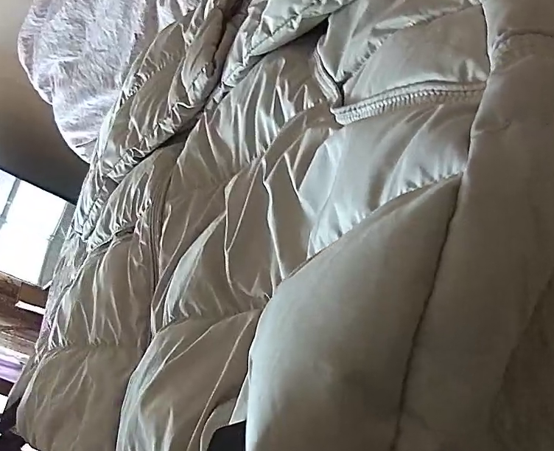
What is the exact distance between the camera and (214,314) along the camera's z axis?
0.730 ft

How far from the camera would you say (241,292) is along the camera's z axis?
0.706 feet

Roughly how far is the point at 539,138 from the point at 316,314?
6.5cm

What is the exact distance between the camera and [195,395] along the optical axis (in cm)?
18.8

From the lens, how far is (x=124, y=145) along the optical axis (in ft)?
1.32

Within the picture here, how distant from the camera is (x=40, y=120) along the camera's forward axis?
1208 millimetres

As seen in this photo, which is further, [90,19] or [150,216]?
[90,19]

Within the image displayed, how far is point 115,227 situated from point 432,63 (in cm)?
31.8

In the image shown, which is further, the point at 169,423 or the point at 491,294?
the point at 169,423

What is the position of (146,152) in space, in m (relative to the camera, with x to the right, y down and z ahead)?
(-0.118, -0.067, 0.392)

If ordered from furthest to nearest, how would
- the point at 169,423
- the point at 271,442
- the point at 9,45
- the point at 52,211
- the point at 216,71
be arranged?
the point at 52,211, the point at 9,45, the point at 216,71, the point at 169,423, the point at 271,442

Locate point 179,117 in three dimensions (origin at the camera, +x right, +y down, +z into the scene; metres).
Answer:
(-0.080, -0.087, 0.354)

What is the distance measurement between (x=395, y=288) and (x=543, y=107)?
61 millimetres

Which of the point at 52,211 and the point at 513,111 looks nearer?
the point at 513,111

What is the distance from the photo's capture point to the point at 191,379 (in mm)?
197

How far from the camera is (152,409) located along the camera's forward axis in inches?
7.74

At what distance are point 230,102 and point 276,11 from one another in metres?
0.07

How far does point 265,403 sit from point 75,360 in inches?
12.19

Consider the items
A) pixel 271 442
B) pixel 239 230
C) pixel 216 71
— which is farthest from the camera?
pixel 216 71

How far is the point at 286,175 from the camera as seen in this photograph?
21.0cm

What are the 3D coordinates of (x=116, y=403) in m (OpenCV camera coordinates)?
(-0.111, 0.115, 0.274)

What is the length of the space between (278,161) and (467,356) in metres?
0.15

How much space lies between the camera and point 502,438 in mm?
123
